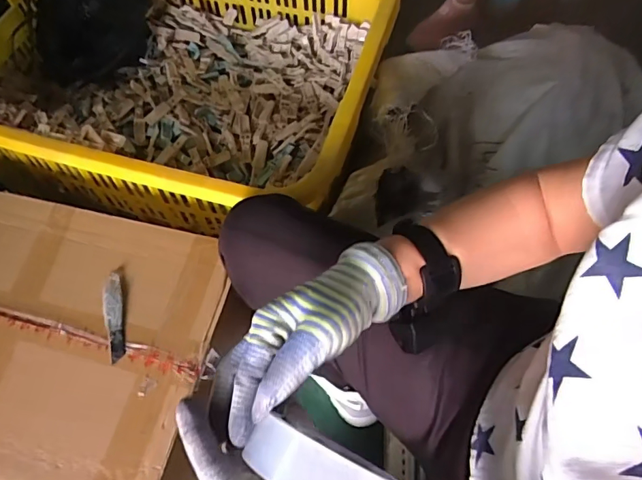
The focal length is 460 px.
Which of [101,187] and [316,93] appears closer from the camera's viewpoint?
[101,187]

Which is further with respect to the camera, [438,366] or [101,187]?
[101,187]

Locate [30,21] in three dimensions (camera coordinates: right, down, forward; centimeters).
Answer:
(-68.1, -51.3, 105.1)

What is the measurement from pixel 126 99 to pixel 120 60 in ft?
0.344

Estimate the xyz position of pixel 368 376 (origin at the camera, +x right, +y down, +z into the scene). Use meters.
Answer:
(0.056, 0.164, 0.567)

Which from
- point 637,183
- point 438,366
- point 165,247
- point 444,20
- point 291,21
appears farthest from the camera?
point 444,20

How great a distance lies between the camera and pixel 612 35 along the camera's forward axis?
130.6 centimetres

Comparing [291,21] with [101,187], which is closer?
[101,187]

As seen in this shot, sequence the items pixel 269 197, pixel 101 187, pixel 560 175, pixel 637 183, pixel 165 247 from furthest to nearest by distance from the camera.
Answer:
pixel 101 187
pixel 165 247
pixel 269 197
pixel 560 175
pixel 637 183

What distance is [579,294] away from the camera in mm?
291

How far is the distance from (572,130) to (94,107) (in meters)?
0.896

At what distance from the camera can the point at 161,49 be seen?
3.290ft

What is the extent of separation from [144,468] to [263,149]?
0.573 m

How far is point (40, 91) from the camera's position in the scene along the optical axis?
3.150ft

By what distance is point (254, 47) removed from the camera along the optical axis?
0.975 m

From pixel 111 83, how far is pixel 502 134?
0.792 m

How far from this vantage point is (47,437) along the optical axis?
52.8cm

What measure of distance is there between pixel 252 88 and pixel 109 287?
520mm

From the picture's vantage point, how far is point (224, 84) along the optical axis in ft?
3.166

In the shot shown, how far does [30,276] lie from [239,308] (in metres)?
0.304

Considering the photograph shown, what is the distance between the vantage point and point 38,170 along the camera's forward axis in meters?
0.803

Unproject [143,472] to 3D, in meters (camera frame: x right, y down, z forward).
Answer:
(-0.194, 0.255, 0.505)

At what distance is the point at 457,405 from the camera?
498 mm
